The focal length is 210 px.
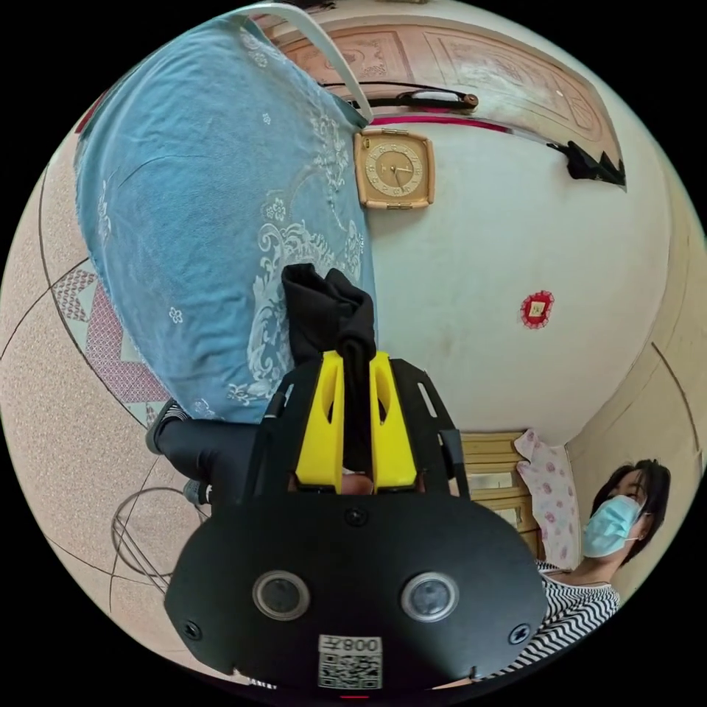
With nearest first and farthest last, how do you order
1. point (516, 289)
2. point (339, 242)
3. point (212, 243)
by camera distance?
point (212, 243), point (339, 242), point (516, 289)

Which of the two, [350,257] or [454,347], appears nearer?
[350,257]

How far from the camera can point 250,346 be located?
41.0 centimetres

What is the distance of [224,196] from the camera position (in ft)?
0.854

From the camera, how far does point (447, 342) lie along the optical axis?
1.981m

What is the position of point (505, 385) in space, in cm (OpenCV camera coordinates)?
(185.1, 32.3, 215.4)

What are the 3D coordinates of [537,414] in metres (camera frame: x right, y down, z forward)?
(2.757, 0.830, 2.336)

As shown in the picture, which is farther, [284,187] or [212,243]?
[284,187]

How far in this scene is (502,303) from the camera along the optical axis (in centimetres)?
153.3

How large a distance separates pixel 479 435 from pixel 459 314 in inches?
91.12

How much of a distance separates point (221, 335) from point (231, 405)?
224mm

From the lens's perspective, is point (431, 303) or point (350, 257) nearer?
point (350, 257)

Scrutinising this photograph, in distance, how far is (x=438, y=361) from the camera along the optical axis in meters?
2.171

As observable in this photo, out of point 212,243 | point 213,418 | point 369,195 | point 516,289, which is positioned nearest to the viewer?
point 212,243

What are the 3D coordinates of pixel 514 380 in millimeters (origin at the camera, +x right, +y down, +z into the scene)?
(1913, 253, 2058)

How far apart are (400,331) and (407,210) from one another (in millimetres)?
1115

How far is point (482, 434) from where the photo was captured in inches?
114.82

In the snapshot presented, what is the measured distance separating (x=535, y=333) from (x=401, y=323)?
55.32 inches

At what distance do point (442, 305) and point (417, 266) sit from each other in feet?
1.426

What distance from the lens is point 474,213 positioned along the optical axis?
1.146 m

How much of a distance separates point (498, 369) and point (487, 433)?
5.108 feet

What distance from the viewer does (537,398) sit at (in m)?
2.125

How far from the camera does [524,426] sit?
8.491 feet
